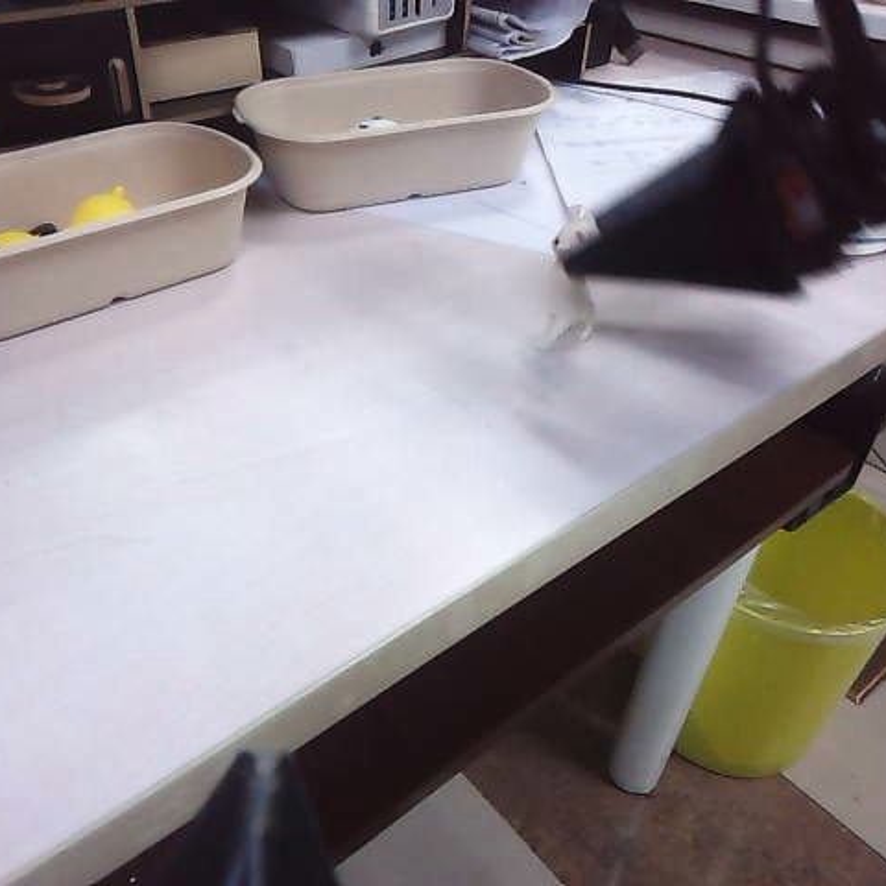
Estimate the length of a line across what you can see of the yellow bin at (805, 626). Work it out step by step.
Actual size ~ 35.8 cm
Opposite edges: (697, 764), (884, 512)
Apparent size = sqrt((884 - 697)**2 + (764 - 512)**2) = 314 px
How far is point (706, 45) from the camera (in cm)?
73.7
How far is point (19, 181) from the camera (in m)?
0.43
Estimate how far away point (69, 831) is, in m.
0.21
